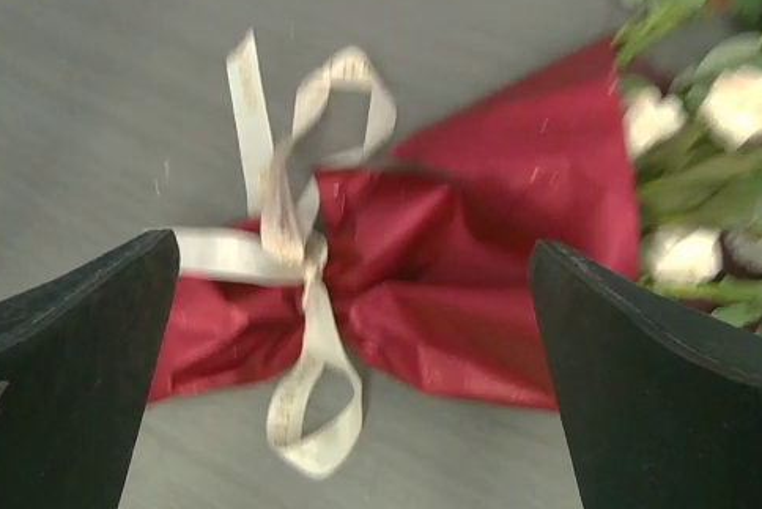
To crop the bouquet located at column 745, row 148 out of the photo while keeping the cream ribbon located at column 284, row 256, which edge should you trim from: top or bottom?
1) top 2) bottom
1)
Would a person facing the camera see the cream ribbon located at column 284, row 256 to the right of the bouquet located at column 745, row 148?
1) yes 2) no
1)
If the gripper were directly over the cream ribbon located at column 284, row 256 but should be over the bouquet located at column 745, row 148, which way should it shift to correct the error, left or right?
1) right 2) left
1)
